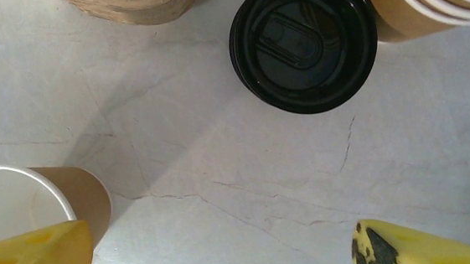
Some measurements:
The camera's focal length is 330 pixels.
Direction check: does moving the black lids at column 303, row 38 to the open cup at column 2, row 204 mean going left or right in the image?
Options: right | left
left
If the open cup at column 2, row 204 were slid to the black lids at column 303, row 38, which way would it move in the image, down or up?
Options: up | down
up
